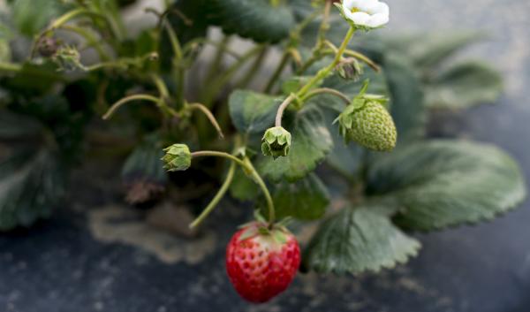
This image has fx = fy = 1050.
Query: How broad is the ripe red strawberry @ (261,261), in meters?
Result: Around 0.033 m across.
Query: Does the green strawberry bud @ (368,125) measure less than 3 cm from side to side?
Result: Yes
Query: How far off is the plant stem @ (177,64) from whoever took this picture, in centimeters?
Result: Maybe 52.7 cm.
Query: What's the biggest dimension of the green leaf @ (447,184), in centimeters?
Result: It comes to about 8.9 cm.
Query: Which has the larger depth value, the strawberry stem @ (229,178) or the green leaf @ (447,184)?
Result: The farther one is the green leaf.
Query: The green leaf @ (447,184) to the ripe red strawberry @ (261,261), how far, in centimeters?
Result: Looks like 15.8 cm.
